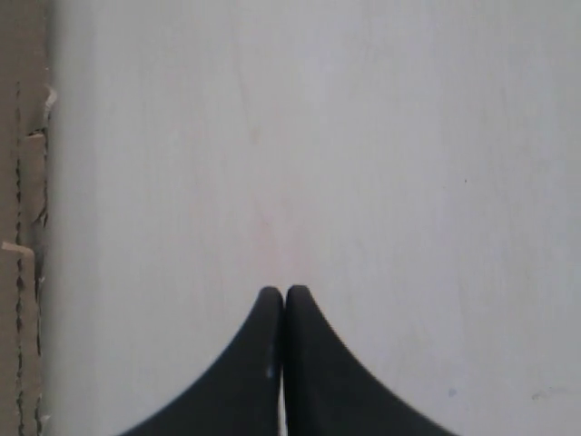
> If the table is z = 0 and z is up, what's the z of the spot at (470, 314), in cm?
0.0
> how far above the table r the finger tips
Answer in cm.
13.1
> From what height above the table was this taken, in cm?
25.3
